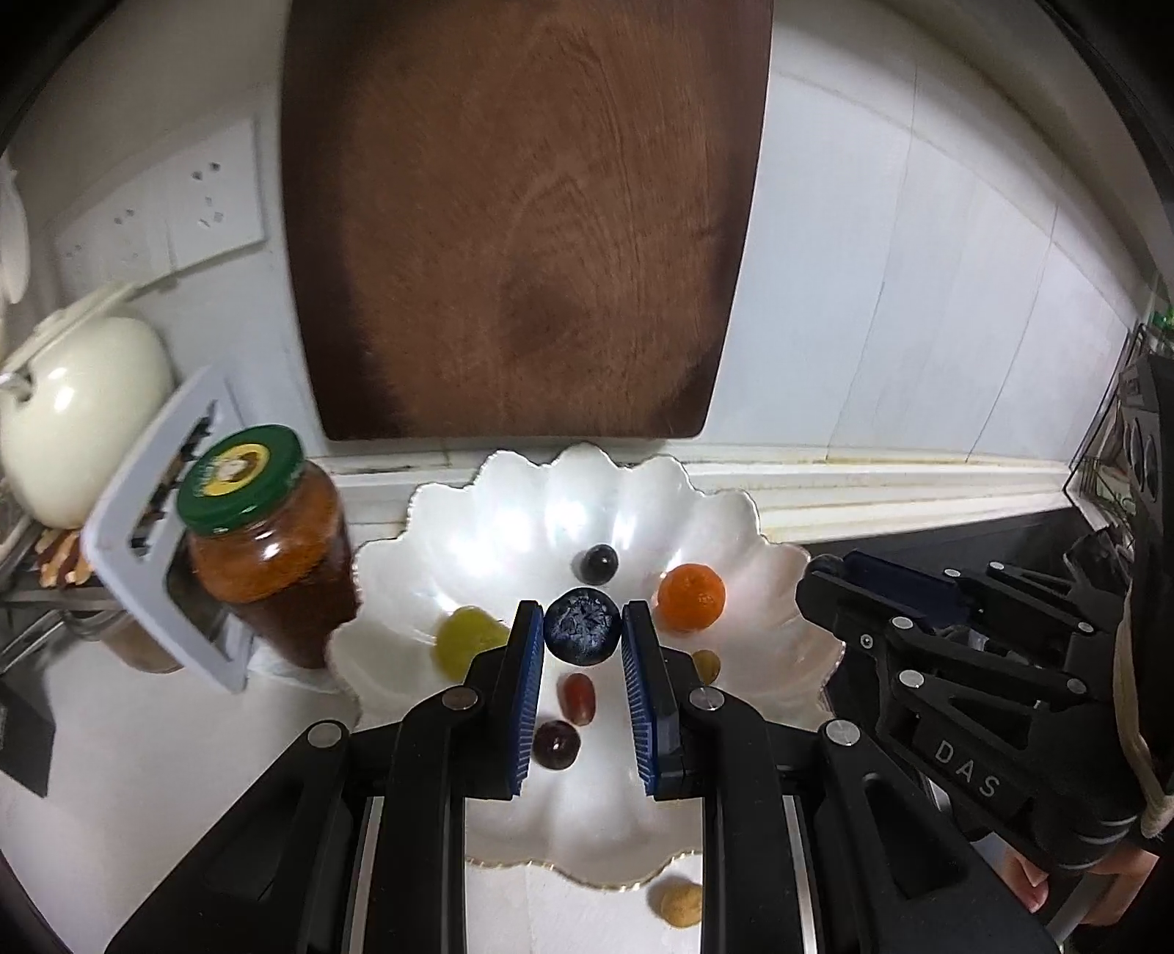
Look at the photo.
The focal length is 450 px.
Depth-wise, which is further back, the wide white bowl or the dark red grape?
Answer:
My answer is the wide white bowl.
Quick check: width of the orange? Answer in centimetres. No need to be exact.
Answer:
Close to 5 centimetres.
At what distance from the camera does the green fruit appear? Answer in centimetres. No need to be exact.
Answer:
About 23 centimetres from the camera.
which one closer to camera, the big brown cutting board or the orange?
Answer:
That would be the big brown cutting board.
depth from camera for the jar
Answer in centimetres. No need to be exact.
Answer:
Roughly 19 centimetres from the viewpoint.
